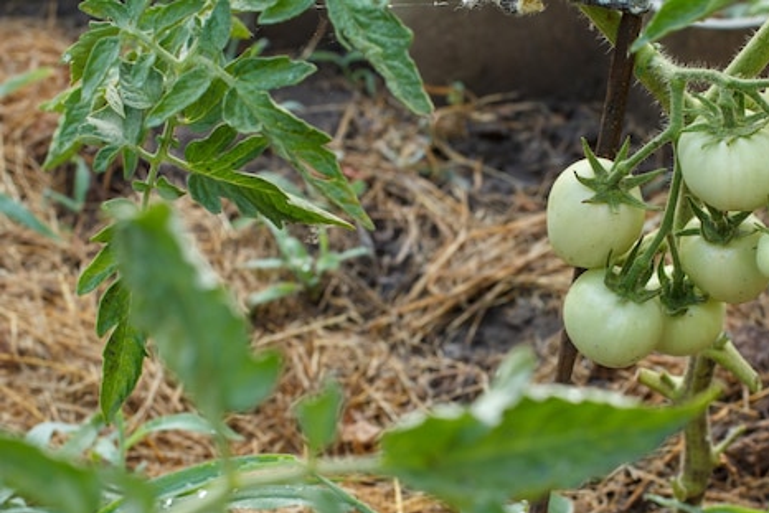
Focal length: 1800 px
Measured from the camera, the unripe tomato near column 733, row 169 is 0.757 m away.
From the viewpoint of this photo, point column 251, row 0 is 0.762 m away.
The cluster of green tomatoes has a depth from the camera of 0.805 m.
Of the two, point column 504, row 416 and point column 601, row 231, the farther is point column 601, row 231.
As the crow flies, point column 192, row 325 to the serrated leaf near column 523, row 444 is 0.109 m.
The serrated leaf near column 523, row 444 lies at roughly 0.562 m from the camera.
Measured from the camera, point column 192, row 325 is 0.552 m away.
